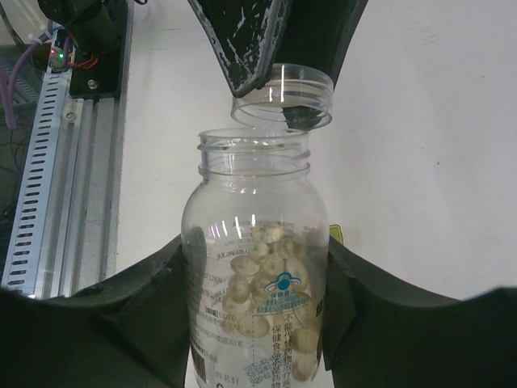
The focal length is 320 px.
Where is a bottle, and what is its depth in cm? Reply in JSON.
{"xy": [255, 221], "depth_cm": 9.0}
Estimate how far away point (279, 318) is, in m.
0.09
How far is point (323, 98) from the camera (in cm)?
11.4
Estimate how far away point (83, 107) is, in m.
0.44
